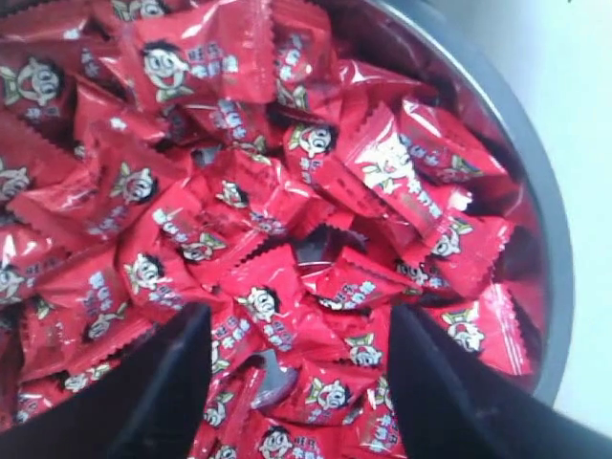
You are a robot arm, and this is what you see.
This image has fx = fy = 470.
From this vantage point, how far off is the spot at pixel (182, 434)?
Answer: The depth is 9.2 centimeters.
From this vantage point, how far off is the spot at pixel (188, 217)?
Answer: The depth is 15.3 centimeters.
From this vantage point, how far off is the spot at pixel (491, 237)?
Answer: The depth is 14.9 centimeters.
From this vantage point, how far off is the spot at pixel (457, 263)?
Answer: The depth is 15.0 centimeters.
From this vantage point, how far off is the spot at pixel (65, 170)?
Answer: The depth is 14.3 centimeters.
